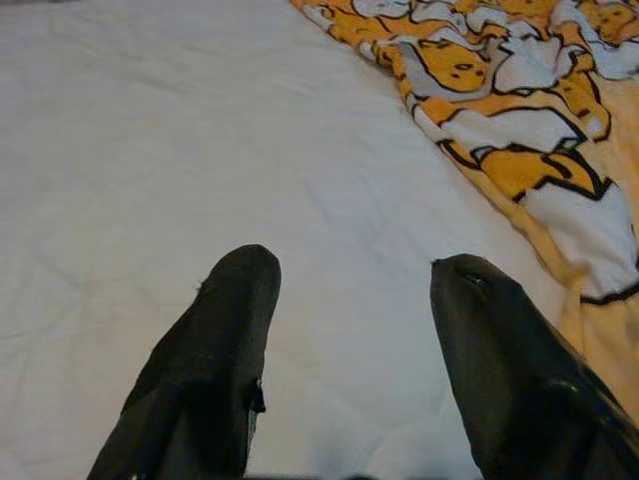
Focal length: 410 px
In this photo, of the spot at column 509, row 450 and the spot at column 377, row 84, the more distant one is the spot at column 377, row 84.
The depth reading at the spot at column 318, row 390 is 24.9 centimetres.
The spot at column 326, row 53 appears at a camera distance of 59.4 centimetres.
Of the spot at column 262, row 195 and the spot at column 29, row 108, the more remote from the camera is the spot at column 29, row 108.
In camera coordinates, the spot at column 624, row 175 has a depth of 33.9 centimetres.
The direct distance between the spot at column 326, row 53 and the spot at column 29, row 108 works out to 41.0 centimetres.
